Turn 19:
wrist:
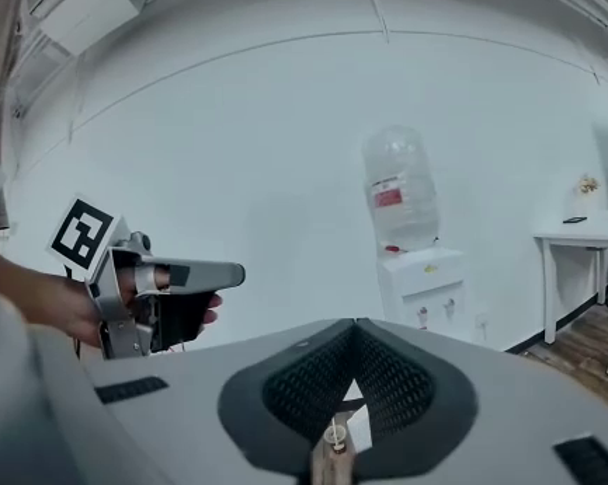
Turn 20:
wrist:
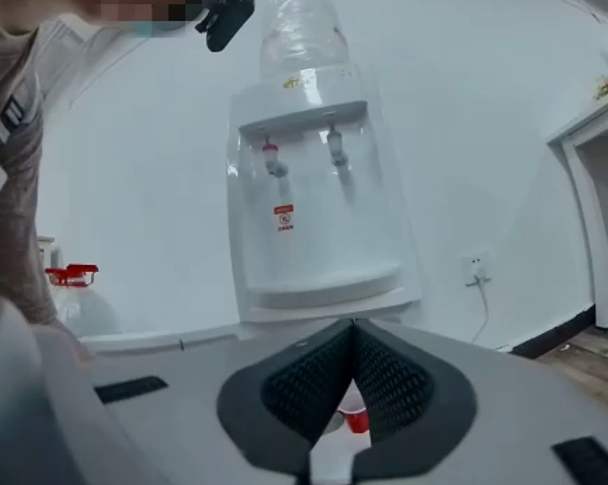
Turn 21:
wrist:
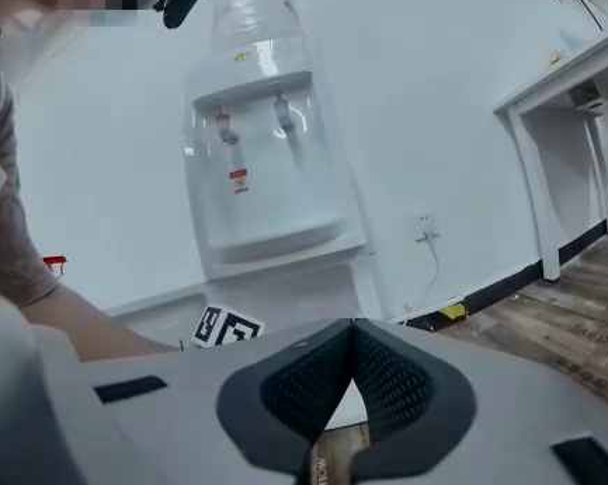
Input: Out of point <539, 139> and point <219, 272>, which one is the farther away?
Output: point <539, 139>
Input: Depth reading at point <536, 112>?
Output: 43.7 centimeters
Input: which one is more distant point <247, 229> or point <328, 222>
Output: point <247, 229>
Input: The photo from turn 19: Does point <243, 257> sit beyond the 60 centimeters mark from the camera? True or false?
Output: true
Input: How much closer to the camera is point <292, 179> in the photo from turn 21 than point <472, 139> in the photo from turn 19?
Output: 44.7 centimeters
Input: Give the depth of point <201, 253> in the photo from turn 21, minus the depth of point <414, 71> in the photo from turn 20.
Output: -17.1 centimeters
